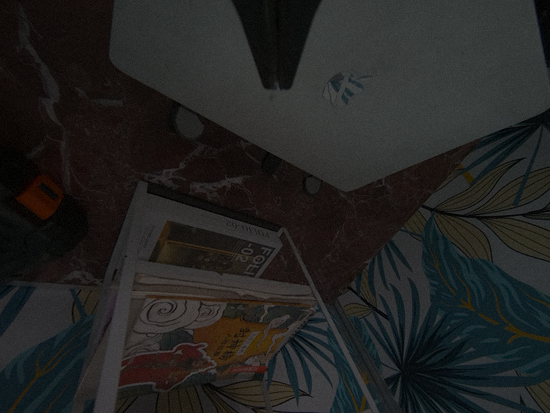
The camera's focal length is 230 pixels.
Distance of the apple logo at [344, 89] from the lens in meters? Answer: 0.201 meters.
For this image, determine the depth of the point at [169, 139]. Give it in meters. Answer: 0.359 meters.
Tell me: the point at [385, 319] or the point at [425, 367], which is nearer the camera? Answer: The point at [425, 367].
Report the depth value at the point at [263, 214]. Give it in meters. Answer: 0.502 meters.
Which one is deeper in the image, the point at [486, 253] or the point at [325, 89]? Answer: The point at [486, 253].
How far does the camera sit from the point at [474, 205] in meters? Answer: 0.621 meters.
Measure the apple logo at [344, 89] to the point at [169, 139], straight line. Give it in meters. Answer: 0.272 meters.
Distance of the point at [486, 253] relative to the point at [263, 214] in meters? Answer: 0.574 meters.
